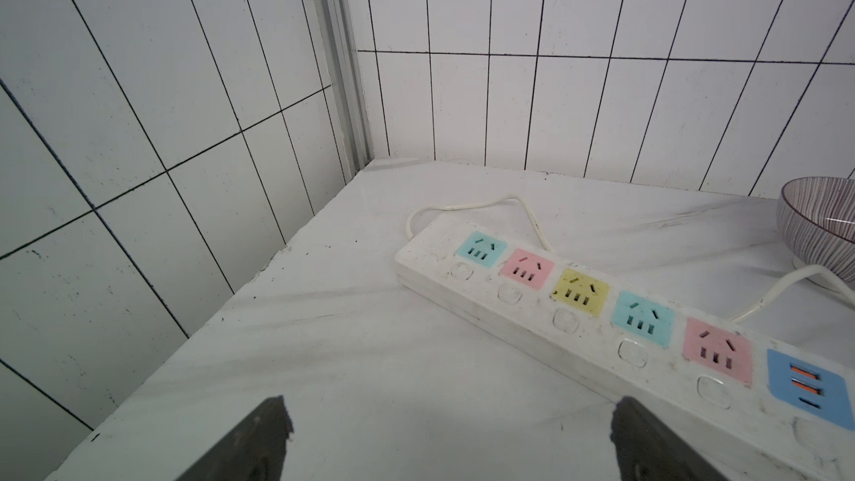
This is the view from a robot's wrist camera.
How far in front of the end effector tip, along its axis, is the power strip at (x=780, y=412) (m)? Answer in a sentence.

The forward distance from the fingertips along the tool axis to the power strip at (x=780, y=412) is 0.050 meters.

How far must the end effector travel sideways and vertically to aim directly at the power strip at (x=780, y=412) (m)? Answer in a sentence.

Pointing the fingers straight at the power strip at (x=780, y=412) calls for a shift of 0.177 meters right and 0.072 meters down.

